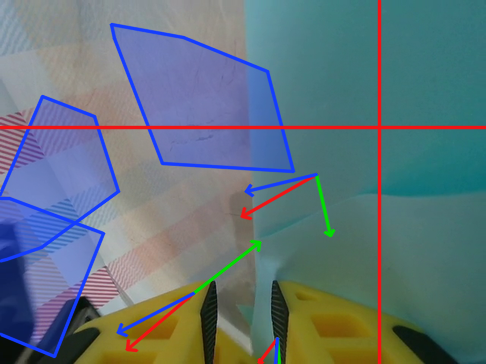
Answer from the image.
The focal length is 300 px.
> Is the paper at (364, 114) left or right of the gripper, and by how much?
20 millimeters right
